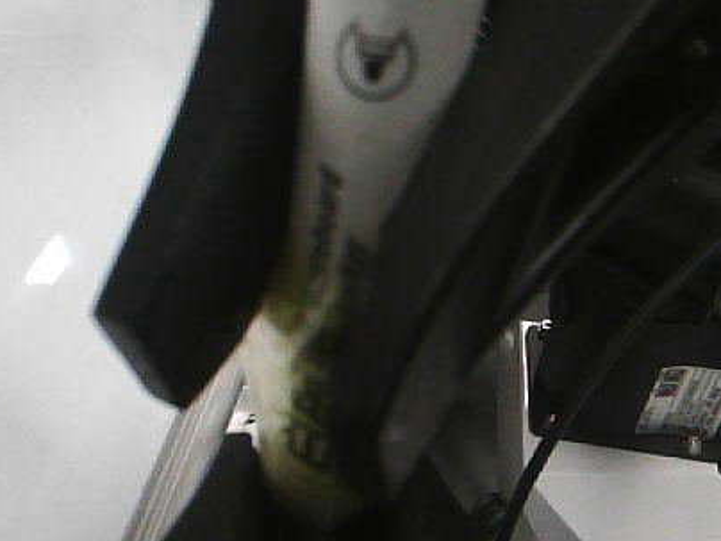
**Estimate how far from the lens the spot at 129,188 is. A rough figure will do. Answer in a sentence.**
The spot at 129,188 sits about 35 cm away.

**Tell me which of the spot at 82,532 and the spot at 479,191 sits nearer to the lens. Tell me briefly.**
The spot at 479,191, it seems.

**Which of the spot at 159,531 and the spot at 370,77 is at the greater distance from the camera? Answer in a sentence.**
The spot at 159,531, it's more distant.

